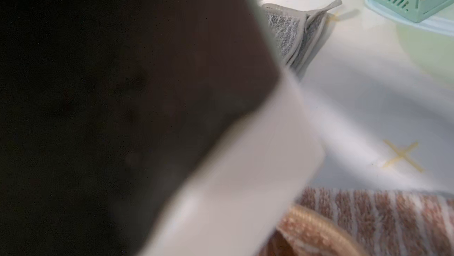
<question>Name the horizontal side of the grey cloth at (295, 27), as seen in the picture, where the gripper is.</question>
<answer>Left</answer>
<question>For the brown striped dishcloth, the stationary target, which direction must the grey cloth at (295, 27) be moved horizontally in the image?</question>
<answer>Right</answer>
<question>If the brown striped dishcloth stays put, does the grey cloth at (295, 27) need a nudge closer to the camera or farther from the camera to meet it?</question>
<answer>Closer</answer>
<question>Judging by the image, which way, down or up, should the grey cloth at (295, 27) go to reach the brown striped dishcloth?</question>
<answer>Down</answer>
